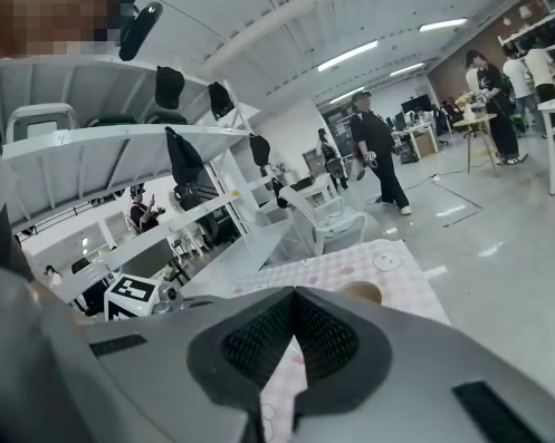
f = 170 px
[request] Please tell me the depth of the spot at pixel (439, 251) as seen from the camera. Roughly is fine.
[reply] About 0.9 meters.
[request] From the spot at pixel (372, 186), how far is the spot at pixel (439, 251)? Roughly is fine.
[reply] It comes to 2.3 meters.
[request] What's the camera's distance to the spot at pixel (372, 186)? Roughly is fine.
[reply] 2.9 meters from the camera.
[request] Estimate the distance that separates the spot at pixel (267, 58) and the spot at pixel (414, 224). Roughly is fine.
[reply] Around 3.2 meters.
